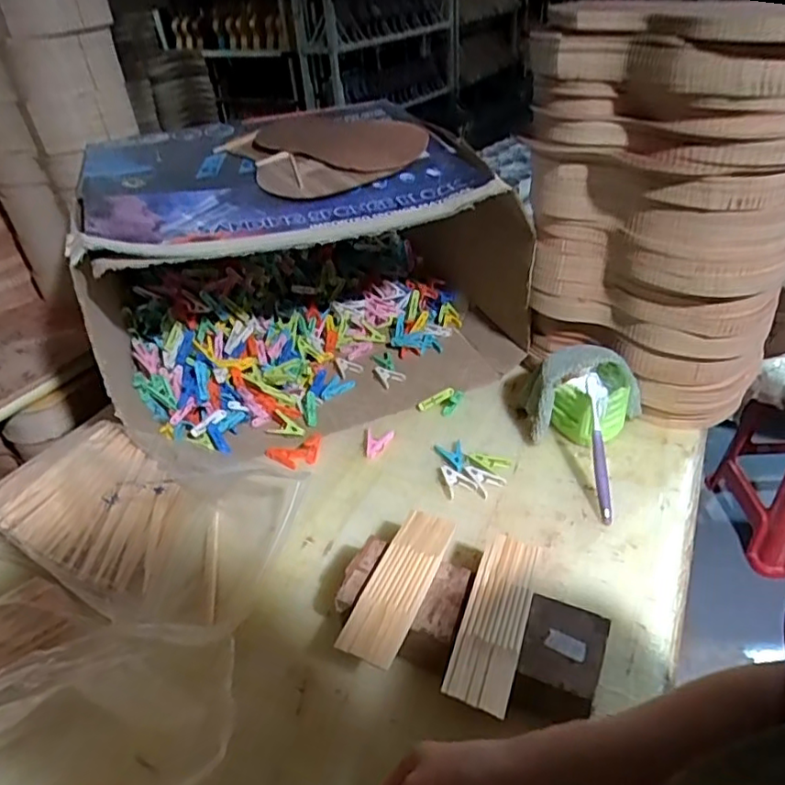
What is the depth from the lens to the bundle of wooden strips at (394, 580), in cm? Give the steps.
Edges: (433, 515), (361, 660)
Real span across the view ≈ 15.7 cm
Apparent span = √((433 - 361)² + (660 - 515)²) = 162 px
Focal length ≈ 600 px
Distance from the camera = focal length × real span / apparent span = 600 × 15.7 / 162 = 58.1 cm
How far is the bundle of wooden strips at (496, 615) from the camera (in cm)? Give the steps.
Edges: (512, 537), (471, 706)
Real span across the view ≈ 15.8 cm
Apparent span = √((512 - 471)² + (706 - 537)²) = 174 px
Distance from the camera = focal length × real span / apparent span = 600 × 15.8 / 174 = 54.5 cm
